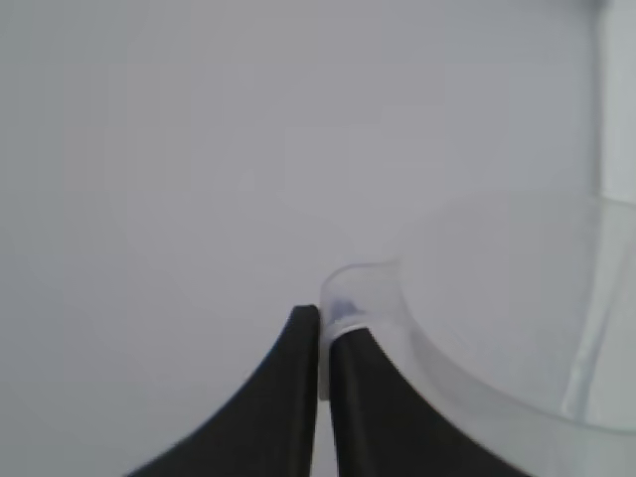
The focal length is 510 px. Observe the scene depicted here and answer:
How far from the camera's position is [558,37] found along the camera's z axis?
0.72 metres

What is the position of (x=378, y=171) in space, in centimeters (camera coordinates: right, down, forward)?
(6.2, -6.2, 59.1)

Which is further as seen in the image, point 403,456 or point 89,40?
point 89,40

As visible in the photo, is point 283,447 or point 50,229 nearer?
point 283,447

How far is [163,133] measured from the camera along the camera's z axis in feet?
1.85

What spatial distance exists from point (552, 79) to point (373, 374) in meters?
0.70

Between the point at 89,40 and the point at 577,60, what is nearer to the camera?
the point at 89,40

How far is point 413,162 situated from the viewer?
1.978 ft

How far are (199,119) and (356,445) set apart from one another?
54.8 cm

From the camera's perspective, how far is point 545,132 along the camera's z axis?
2.143ft

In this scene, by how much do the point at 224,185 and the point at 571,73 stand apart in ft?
1.62

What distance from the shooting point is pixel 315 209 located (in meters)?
0.56

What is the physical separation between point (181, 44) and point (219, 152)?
0.468 feet

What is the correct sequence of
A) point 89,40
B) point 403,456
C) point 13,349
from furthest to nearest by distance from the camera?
point 89,40 → point 13,349 → point 403,456

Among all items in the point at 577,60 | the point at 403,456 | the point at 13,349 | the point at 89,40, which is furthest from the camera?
the point at 577,60

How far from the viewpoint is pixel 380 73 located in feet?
2.11

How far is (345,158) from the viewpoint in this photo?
591 mm

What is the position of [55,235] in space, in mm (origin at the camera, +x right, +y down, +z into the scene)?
(-267, 10, 512)

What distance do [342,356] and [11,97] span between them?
582 mm

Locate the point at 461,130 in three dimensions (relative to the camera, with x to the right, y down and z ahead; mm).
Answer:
(168, -116, 633)

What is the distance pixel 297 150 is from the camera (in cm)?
58.5

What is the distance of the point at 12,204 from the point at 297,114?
31.1cm

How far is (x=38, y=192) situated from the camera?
522mm
